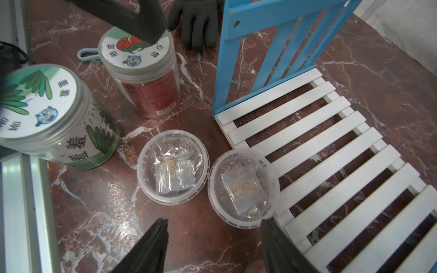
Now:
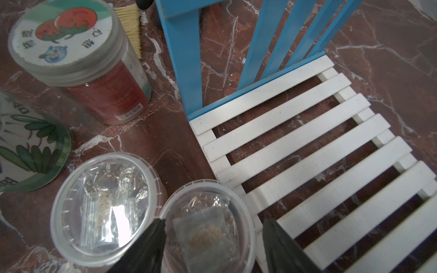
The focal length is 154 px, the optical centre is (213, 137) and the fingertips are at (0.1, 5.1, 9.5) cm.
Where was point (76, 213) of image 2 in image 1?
[149, 171]
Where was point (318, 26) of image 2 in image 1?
[310, 47]
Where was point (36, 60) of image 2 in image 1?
[120, 64]
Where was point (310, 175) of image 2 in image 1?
[307, 155]
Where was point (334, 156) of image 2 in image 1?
[325, 141]
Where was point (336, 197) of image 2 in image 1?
[328, 171]
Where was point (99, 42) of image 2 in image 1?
[162, 53]
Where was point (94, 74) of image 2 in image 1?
[157, 76]
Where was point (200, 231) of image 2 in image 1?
[239, 182]
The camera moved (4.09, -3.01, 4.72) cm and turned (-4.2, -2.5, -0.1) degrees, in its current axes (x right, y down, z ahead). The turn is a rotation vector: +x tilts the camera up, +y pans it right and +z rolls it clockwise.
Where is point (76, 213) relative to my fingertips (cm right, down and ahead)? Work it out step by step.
Match in image 1: (149, 171)
Lens distortion: small
Without the rotation = (149, 171) rotated by (4.2, 2.5, 0.1) degrees = (157, 159)
Disparity in x = 157 - 76 = 81 px
Pixels from centre = 157 - 213 = -56 px
Depth = (focal length · move right - pixels from centre · move ahead) / disparity = (154 · 4.09 - (-56) · 4.72) / 81 = (629.86 - (-264.32)) / 81 = 894.18 / 81 = 11.0 cm
Right of the camera ≈ -9.8 cm
Down from the camera ≈ 5.1 cm
Offset = (right, down, depth) - fingertips = (-9.8, 5.1, 11.0) - (0.1, 5.1, 9.5) = (-9.9, 0.0, 1.5) cm
If I closed now, would that point be between the fingertips? no
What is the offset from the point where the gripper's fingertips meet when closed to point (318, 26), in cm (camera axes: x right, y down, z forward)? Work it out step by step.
Match in image 1: (310, 47)
Lens distortion: small
Without the rotation = (310, 47) rotated by (4.2, 2.5, 0.1) degrees = (325, 28)
Disparity in x = 325 - 318 = 7 px, too small to triangulate
Depth by eye ≈ 15.9 cm
Right of the camera ≈ 10.9 cm
Down from the camera ≈ -10.7 cm
Offset = (right, down, depth) - fingertips = (10.9, -10.7, 15.9) - (0.1, 5.1, 9.5) = (10.8, -15.8, 6.4) cm
If I closed now, would that point be between the fingertips? no
